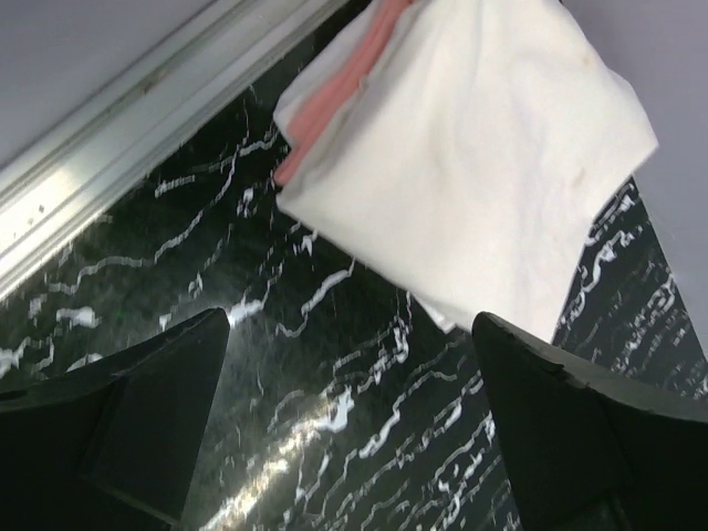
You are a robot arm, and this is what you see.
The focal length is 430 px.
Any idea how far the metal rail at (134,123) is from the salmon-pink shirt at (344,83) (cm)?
13.3 cm
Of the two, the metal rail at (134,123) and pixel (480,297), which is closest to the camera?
It's the metal rail at (134,123).
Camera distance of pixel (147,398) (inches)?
3.6 in from the camera.
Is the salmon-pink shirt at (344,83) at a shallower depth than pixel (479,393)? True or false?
True.
